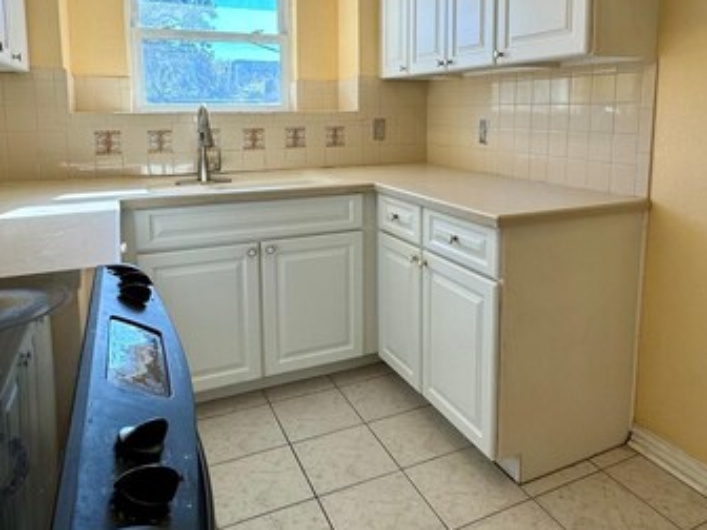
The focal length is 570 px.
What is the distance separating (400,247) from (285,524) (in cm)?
100

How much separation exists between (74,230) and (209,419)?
1.01m

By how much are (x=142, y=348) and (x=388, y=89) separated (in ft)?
7.52

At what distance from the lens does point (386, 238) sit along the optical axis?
2.32 meters

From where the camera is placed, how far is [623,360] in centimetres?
194

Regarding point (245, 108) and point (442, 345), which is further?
point (245, 108)

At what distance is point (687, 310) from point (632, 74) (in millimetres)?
770

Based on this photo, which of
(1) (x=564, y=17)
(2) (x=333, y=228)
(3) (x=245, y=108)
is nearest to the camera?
(1) (x=564, y=17)

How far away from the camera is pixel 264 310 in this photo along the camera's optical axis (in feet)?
7.61

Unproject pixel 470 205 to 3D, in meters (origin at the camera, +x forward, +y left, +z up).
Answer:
(1.78, -0.38, 0.20)

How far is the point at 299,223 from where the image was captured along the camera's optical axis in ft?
7.49

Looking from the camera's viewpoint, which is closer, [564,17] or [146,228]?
[564,17]

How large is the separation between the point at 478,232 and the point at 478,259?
0.29 feet

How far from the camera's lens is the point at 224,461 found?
2.03 meters

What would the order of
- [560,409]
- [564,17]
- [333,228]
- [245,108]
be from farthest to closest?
[245,108]
[333,228]
[560,409]
[564,17]

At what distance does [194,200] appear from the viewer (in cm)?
208

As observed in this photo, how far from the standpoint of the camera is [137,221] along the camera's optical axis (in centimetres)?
206

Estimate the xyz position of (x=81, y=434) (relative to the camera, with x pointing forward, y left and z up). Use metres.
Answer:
(0.62, 0.27, -0.16)

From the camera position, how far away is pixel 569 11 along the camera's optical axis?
1566 mm

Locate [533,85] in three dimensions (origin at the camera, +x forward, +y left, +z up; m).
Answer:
(2.15, -0.73, 0.73)

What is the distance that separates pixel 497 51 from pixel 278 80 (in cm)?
141

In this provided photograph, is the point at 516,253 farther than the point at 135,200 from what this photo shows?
No

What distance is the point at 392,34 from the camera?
2.60m
